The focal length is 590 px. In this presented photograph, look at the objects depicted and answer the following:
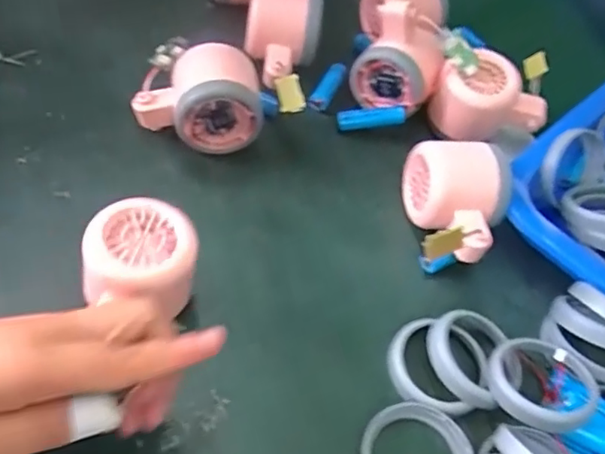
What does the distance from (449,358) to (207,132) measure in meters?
0.217

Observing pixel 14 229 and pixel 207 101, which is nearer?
pixel 14 229

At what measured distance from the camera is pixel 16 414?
223 mm

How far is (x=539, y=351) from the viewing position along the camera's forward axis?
353 mm

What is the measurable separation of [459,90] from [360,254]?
0.145 metres

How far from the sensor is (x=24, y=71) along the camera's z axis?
1.438 feet

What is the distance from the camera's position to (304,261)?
38.5cm

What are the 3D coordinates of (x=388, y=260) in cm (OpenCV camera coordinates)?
(5.7, 2.2, 39.3)

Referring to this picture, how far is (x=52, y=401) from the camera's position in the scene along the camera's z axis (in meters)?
0.229

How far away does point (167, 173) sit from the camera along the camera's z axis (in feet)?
1.305

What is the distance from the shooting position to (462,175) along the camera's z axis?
37.9cm

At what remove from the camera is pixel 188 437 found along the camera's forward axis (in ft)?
0.985

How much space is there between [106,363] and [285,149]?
24.9cm

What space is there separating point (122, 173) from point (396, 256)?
189 millimetres

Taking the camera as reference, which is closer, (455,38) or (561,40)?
(455,38)

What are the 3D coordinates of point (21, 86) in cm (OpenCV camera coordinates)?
(-20.4, -10.2, 43.2)

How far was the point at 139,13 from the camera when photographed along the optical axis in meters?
0.497

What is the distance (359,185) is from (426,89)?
0.309ft

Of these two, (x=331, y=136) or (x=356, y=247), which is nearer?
(x=356, y=247)

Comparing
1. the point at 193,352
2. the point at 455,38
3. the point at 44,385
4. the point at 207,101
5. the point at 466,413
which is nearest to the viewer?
the point at 44,385

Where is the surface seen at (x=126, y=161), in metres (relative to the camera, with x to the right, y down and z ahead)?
(-0.117, -0.043, 0.396)

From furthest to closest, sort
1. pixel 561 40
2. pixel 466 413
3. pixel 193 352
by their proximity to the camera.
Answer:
pixel 561 40 → pixel 466 413 → pixel 193 352
